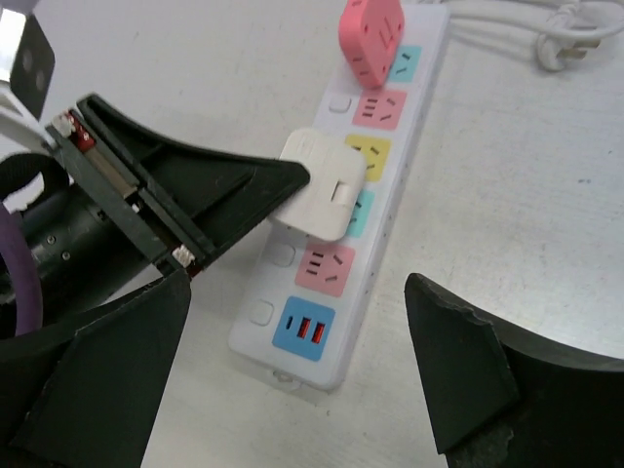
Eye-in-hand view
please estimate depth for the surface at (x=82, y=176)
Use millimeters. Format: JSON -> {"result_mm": 172}
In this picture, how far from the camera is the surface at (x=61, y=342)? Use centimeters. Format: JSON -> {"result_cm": 7.8}
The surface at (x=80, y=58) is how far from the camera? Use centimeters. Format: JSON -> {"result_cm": 46.1}
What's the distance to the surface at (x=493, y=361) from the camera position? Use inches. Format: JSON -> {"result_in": 3.1}
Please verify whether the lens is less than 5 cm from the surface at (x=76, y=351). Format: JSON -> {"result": false}
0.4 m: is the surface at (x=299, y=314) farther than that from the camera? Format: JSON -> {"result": false}
